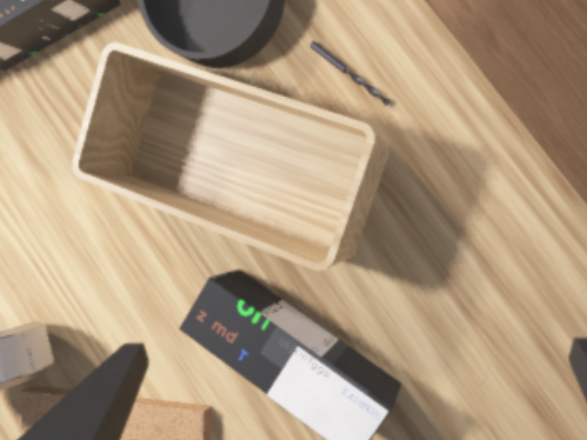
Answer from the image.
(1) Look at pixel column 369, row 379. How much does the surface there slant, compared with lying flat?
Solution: 90 deg
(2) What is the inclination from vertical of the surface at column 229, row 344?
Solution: 90 deg
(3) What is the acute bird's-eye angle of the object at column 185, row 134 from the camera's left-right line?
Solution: 19 deg
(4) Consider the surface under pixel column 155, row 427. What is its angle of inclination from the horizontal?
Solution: 0 deg
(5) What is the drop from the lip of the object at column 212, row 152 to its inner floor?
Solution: 5 cm
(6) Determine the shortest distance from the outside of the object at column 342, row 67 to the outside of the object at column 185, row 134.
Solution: 2 cm
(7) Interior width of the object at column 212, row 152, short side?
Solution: 7 cm
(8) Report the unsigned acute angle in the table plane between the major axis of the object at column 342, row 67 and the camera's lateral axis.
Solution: 39 deg
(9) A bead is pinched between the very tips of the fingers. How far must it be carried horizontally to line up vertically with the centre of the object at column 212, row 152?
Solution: 13 cm
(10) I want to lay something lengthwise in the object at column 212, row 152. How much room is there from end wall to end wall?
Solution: 16 cm
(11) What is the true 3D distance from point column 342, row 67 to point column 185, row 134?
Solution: 11 cm
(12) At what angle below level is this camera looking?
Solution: 72 deg
